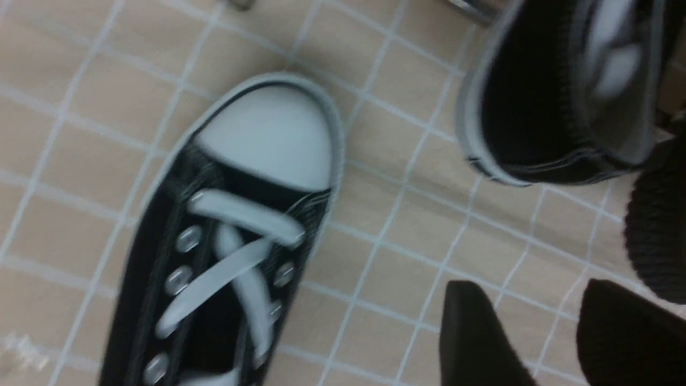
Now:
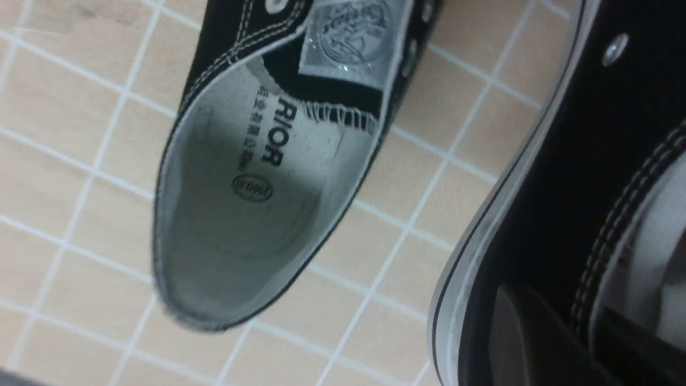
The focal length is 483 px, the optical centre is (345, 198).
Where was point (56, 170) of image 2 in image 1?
out of view
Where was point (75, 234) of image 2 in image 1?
out of view
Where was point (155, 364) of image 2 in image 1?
out of view
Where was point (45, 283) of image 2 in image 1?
out of view
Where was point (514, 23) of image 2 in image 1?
[340, 315]
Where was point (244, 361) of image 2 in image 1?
out of view
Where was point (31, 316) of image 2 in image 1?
out of view
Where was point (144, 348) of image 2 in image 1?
out of view
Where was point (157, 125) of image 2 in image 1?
out of view
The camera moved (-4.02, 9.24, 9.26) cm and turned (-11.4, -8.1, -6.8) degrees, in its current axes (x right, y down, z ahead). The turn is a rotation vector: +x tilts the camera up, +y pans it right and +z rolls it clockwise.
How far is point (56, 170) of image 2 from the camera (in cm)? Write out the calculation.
Match in image 1: out of view, so can't triangulate
Depth by eye: about 22.1 cm
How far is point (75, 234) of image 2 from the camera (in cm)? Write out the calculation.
Match in image 1: out of view, so can't triangulate
Depth by eye: about 22.9 cm
